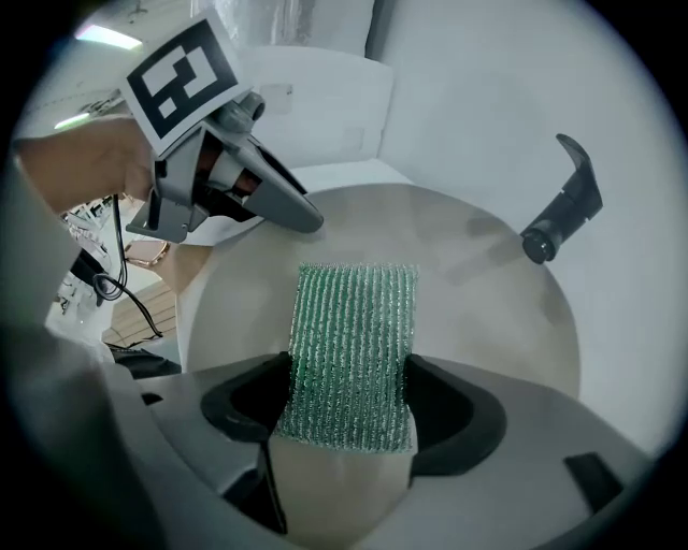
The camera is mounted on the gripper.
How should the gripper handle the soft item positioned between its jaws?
It should hold the item by its opposite sides with gentle, even pressure to avoid crushing it.

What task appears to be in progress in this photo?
Manipulating a scrubbing pad with grippers.

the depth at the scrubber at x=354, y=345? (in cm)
8.2 centimeters or so.

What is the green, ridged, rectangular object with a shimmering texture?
It appears to be a scrubbing sponge or scouring pad.

